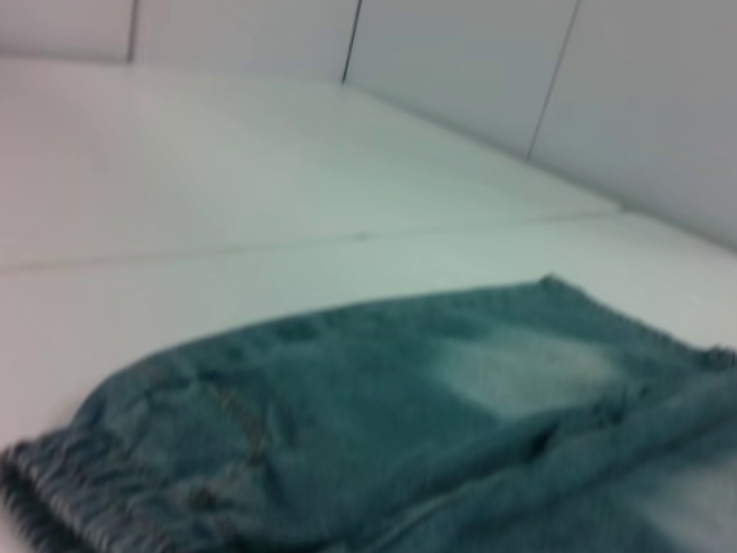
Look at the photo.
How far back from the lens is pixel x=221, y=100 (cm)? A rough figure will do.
about 105 centimetres

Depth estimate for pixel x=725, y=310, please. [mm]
about 759 millimetres

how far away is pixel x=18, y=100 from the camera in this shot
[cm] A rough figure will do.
about 84 centimetres

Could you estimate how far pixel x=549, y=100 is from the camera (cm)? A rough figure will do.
about 114 centimetres

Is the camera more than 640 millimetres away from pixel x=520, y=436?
no

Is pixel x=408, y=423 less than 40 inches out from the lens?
yes

